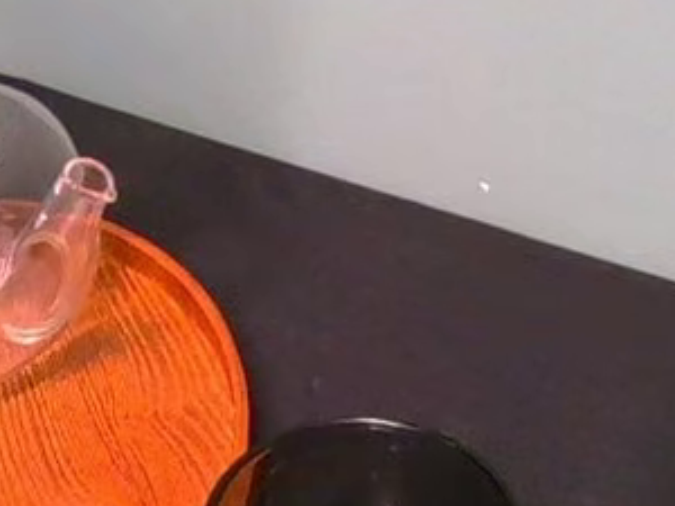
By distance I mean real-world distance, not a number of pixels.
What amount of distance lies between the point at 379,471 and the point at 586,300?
17.4cm

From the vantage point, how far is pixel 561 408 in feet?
0.993

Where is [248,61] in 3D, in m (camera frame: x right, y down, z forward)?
(-0.046, -0.099, 0.473)

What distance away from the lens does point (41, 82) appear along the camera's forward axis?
1.924 ft

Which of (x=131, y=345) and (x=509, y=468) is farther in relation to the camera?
(x=131, y=345)

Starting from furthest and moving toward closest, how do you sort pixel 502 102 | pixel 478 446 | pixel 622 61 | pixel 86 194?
pixel 502 102
pixel 622 61
pixel 478 446
pixel 86 194

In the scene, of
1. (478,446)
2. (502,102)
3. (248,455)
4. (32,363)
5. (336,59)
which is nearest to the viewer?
(248,455)

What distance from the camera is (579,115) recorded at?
1.231 ft

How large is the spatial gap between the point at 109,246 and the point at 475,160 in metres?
0.169

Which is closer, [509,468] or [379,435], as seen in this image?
[379,435]

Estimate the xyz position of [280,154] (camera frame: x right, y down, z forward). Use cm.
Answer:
(-3.1, -5.2, 48.4)

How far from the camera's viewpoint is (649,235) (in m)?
0.378

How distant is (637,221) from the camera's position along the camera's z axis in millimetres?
379

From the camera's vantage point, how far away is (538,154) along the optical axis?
1.292 ft

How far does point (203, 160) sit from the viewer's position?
0.484 metres

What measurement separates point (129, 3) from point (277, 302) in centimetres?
23.3

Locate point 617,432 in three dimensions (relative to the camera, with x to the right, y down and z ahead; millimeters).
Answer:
(94, 60, 291)

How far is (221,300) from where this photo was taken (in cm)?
36.5

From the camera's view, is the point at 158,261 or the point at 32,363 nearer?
the point at 32,363

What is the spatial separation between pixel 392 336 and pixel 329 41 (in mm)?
166

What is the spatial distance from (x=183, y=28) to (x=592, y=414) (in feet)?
1.022

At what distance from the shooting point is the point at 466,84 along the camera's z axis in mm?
401

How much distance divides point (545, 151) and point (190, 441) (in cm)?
20.4
